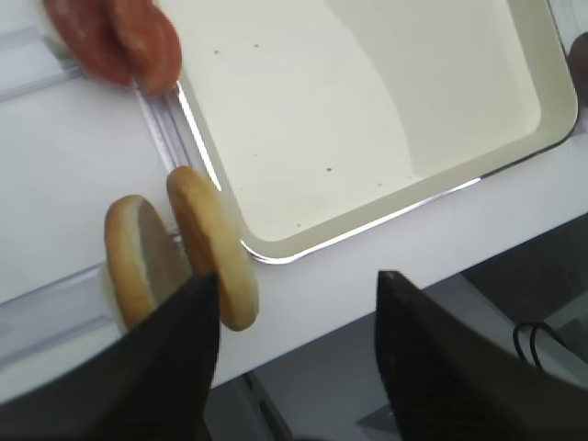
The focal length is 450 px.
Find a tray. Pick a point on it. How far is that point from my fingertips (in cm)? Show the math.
Where the fingertips would meet: pixel (298, 302), depth ≈ 12.1 cm
Tray: pixel (337, 114), depth ≈ 29.4 cm
Forward = object depth − fingertip depth = 29.4 − 12.1 = 17.3 cm
Right of the fingertips ≈ 2.7 cm
Down from the fingertips ≈ -8.3 cm
Total distance = √(forward² + right² + down²) = √(17.3² + 2.7² + (-8.3)²) = 19.4 cm
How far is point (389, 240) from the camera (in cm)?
30.3
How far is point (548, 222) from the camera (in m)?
0.322
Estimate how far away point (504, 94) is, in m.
0.313
